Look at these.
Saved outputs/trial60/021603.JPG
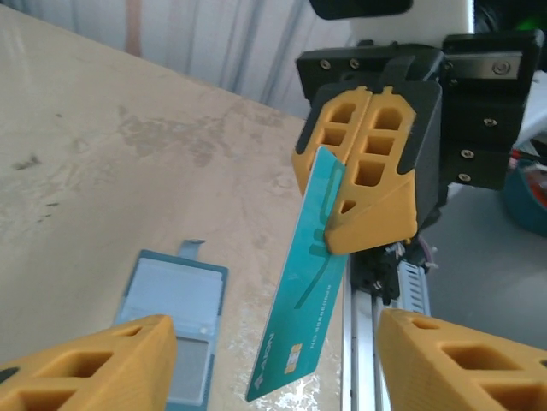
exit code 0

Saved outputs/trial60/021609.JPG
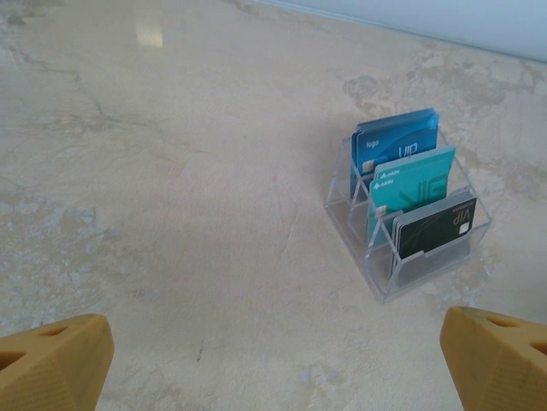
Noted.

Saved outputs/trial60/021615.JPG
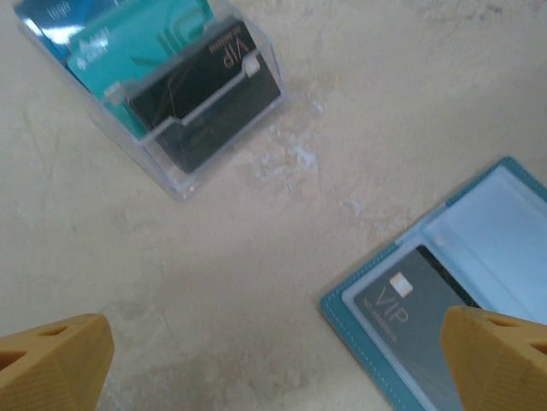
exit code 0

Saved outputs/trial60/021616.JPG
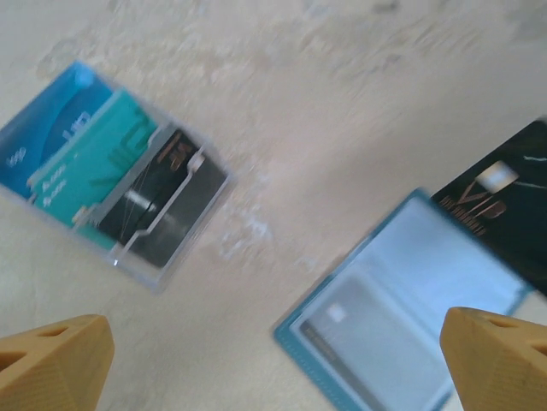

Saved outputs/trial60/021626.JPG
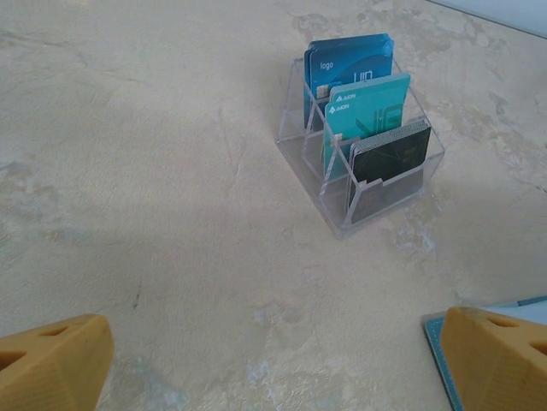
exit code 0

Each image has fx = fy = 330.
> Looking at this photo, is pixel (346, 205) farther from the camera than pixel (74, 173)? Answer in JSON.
{"result": true}
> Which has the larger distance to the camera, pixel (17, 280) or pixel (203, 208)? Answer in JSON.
{"result": "pixel (203, 208)"}
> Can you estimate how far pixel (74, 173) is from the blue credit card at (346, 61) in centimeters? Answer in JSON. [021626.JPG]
{"result_cm": 20.1}
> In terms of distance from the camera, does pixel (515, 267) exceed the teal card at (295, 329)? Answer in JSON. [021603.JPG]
{"result": true}
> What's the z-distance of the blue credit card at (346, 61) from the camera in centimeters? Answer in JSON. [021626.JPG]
{"result_cm": 24.4}
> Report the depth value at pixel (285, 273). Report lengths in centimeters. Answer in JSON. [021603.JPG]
{"result_cm": 11.0}
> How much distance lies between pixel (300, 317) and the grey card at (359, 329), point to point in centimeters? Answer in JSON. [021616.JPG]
{"result_cm": 4.0}
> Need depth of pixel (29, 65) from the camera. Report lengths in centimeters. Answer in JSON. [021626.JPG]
{"result_cm": 23.6}
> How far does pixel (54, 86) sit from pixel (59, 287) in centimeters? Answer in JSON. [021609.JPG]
{"result_cm": 19.8}
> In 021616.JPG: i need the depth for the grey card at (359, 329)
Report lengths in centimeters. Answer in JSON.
{"result_cm": 22.1}
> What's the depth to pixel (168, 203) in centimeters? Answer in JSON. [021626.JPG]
{"result_cm": 22.0}
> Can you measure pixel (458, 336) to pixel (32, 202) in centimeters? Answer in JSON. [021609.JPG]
{"result_cm": 28.2}
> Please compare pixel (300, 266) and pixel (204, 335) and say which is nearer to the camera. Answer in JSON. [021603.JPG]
{"result": "pixel (300, 266)"}
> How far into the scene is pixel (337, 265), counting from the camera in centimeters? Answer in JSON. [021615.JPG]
{"result_cm": 19.4}
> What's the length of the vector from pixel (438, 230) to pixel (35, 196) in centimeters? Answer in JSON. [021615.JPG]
{"result_cm": 25.3}
